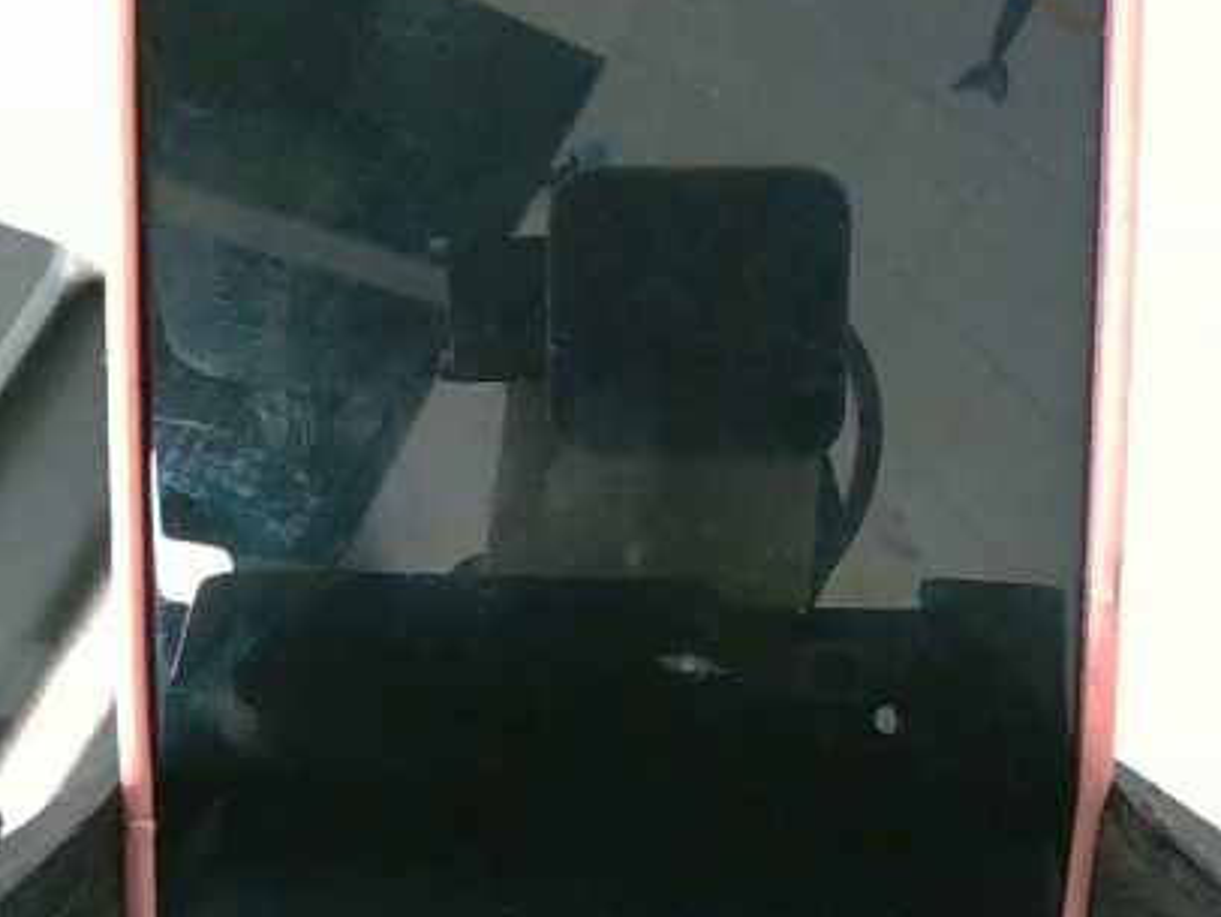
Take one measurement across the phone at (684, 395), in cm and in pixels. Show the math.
Physical span: about 7.1 cm
Edge pixels: (115, 391), (1123, 399)
Span in the image = sqrt((1123 - 115)^2 + (399 - 391)^2) = 1008 px
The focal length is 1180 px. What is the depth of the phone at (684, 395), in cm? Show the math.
Distance = focal length * physical span / span in the image = 1180 * 7.1 / 1008 = 8.3 cm
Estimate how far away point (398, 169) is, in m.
0.08
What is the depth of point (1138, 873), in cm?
8.1
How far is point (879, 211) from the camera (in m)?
0.08
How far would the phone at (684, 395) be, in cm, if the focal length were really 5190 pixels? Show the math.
Distance = focal length * physical span / span in the image = 5190 * 7.1 / 1008 = 36.6 cm
